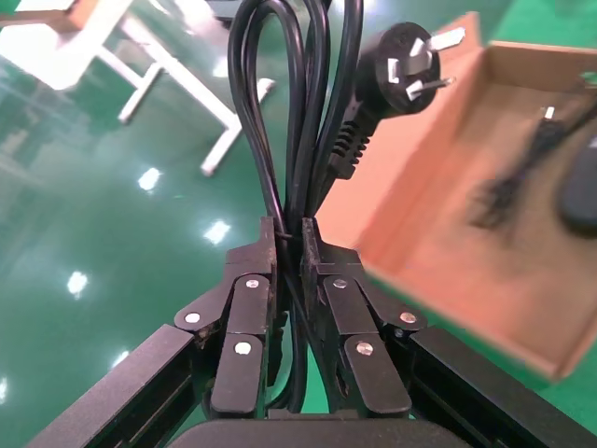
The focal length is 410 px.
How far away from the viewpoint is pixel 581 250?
336 millimetres

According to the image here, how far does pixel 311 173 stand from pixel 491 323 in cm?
25.9

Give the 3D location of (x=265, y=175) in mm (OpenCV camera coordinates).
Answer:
(-13, -19, 160)

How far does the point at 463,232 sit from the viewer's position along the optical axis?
0.38 meters

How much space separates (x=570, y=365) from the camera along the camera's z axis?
0.997 ft

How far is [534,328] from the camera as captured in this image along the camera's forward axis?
330 millimetres

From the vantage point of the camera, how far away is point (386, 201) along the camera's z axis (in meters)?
0.37

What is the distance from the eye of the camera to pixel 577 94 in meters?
0.37

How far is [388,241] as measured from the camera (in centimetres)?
40.5

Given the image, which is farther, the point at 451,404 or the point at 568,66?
the point at 568,66

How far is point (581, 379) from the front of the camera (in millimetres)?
310

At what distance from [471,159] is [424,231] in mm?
82

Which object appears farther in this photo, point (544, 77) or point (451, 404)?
point (544, 77)

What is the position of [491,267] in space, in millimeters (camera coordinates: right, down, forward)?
(164, 37, 360)

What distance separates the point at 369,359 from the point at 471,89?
1.222ft

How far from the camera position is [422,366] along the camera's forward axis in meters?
0.10

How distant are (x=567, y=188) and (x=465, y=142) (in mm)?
100

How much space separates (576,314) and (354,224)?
7.12 inches

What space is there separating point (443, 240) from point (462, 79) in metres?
0.15

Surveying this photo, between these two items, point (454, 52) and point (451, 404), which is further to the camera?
point (454, 52)

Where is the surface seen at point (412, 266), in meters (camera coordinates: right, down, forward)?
(0.106, 0.040, 0.390)
